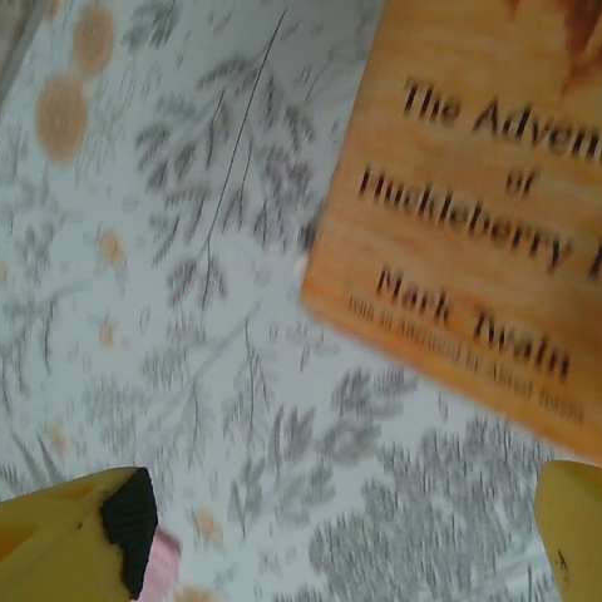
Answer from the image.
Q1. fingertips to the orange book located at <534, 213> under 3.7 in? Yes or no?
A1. yes

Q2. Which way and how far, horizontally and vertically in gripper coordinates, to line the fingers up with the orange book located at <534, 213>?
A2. 1.7 in to the right, 1.7 in up

